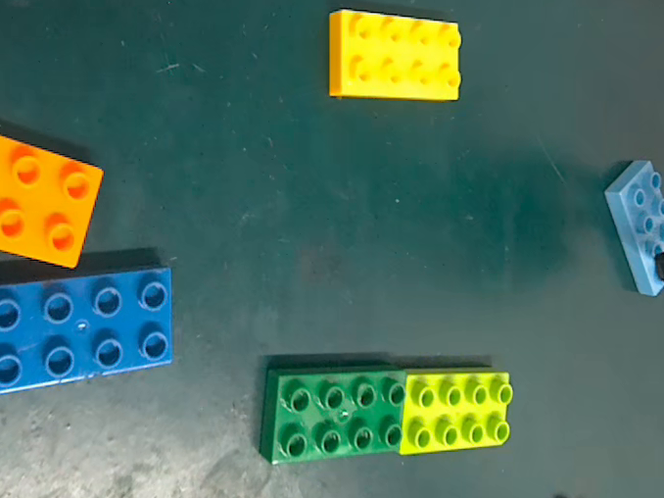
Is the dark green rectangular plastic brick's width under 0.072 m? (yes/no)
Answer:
yes
